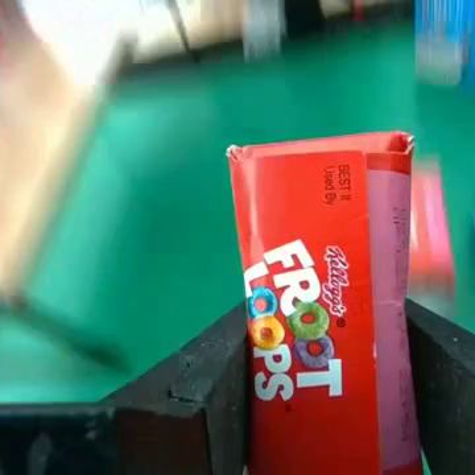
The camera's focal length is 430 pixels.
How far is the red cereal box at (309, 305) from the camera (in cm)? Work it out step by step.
Physical size ≈ 3.0 cm
Edges: (249, 307), (403, 303)
Size in the image = √((403 − 249)² + (307 − 303)²) = 154 px
Depth = focal length × physical size ÷ size in the image = 430 × 3.0 ÷ 154 = 8.4 cm
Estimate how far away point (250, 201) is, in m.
0.08
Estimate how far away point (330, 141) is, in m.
0.08
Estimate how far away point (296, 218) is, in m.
0.08
